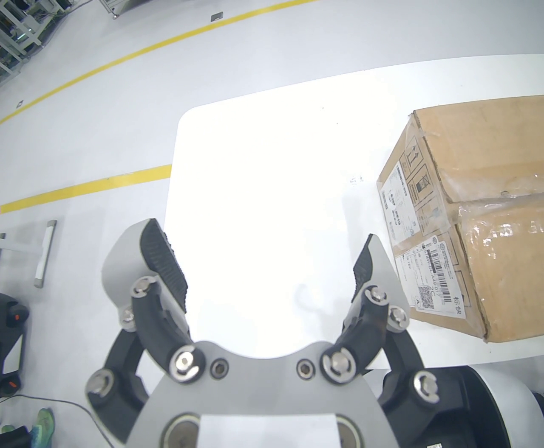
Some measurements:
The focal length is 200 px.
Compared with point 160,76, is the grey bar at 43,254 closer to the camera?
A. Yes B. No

A.

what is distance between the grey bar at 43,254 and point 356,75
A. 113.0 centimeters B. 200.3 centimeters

B.

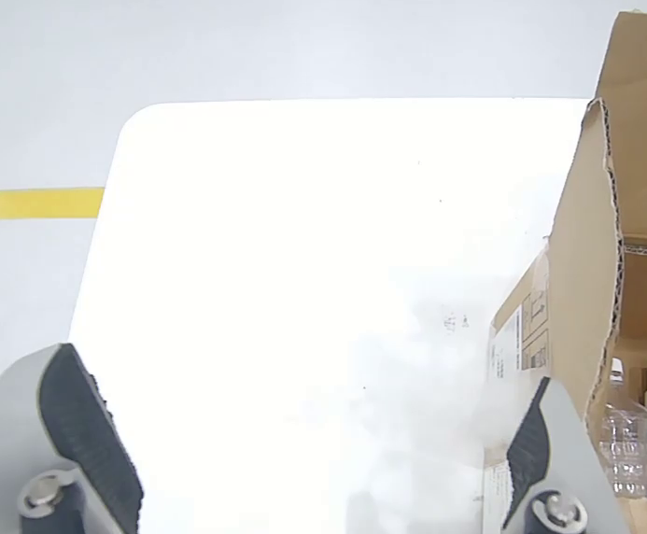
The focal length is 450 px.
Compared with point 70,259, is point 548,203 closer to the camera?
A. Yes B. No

A.

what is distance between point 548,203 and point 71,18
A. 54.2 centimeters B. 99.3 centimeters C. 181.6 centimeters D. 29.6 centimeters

C.

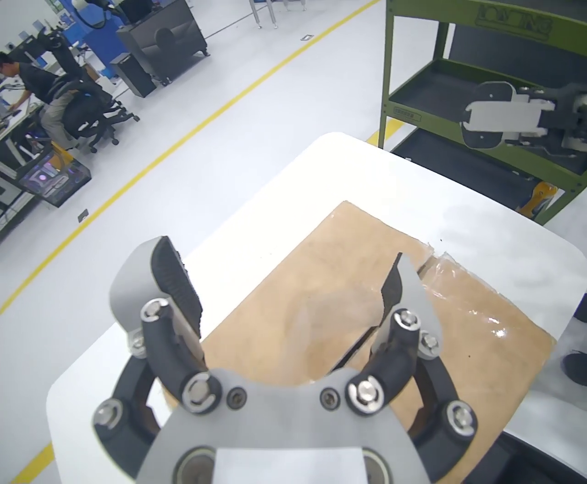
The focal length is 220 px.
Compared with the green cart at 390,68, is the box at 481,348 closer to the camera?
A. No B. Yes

B.

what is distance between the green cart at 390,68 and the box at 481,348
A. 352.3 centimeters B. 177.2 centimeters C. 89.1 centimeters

C.

